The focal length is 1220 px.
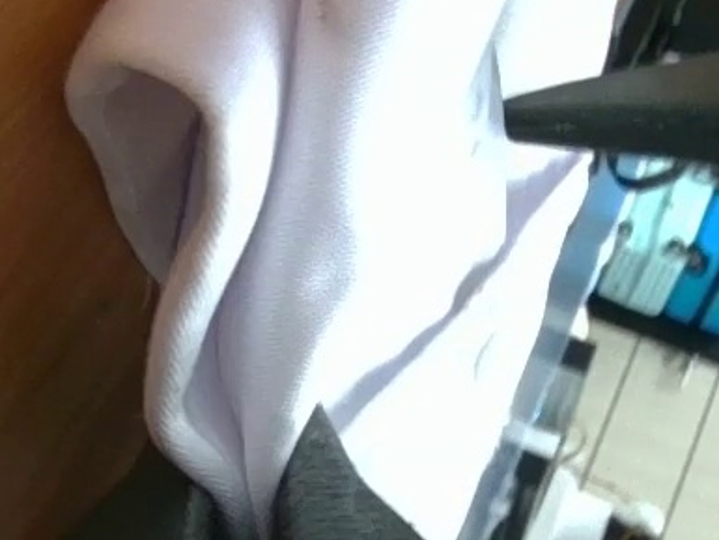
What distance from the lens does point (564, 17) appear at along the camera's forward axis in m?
0.245

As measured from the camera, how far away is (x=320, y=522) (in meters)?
0.098

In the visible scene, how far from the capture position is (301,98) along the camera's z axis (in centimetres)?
11.2

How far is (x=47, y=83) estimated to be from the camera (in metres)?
0.108

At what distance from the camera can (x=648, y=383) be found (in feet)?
13.898

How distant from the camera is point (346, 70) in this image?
0.365ft

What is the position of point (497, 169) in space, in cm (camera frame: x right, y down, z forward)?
(2.3, -1.7, 20.8)

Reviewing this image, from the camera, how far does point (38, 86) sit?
106 mm

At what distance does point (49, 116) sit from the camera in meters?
0.110

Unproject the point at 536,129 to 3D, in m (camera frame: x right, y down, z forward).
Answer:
(0.029, -0.023, 0.205)

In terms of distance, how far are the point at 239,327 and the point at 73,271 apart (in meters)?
0.021

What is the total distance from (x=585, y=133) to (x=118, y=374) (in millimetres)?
91

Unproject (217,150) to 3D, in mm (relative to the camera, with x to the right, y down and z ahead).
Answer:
(-13, -11, 106)

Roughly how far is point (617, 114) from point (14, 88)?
0.117m

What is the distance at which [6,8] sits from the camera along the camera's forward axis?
97 millimetres
